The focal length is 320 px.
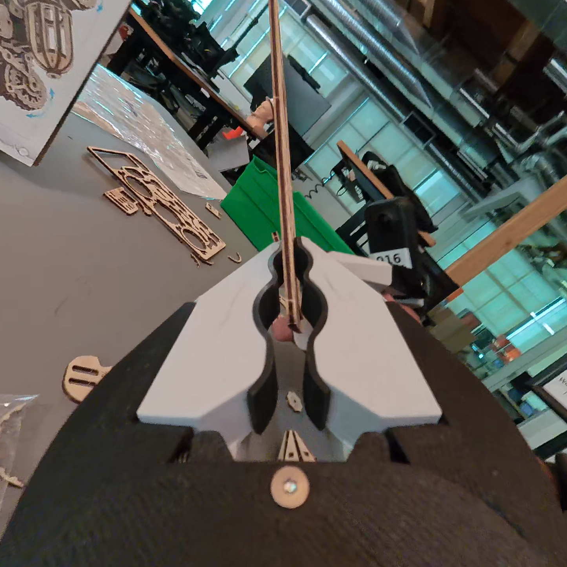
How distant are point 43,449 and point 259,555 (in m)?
0.139

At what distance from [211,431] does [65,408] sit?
0.132 m

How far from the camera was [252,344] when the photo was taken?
3.21 inches

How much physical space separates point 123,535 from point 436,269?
8.490 feet

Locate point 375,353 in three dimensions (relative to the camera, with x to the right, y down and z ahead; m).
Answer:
(0.023, 0.017, 0.078)

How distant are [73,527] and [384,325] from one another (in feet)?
0.241

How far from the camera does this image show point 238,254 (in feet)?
1.483

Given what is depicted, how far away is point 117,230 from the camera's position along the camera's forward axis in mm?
281

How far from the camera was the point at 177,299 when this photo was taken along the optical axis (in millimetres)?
279

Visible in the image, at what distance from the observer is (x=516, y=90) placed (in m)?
3.513

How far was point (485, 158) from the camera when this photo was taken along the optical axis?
4504mm

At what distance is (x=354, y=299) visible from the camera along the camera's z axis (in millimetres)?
96

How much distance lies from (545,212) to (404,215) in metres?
2.913

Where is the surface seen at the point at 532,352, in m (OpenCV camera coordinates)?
(2.788, 0.759, 3.452)

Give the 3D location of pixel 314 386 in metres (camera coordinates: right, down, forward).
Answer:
(0.007, 0.023, 0.074)

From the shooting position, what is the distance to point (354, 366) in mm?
75

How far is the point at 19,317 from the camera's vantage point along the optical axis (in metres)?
0.168
